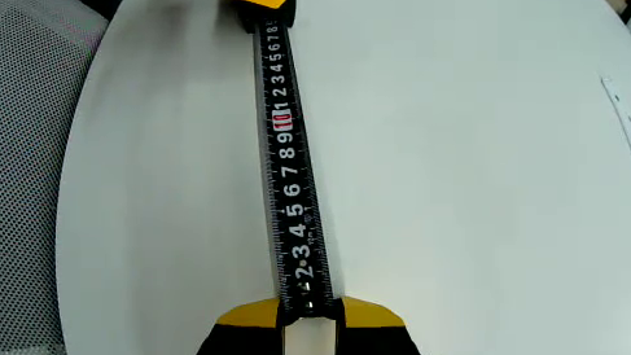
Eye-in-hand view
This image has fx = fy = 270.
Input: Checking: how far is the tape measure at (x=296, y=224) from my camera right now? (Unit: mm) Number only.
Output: 120
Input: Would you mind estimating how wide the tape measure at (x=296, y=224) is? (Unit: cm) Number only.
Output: 2.2
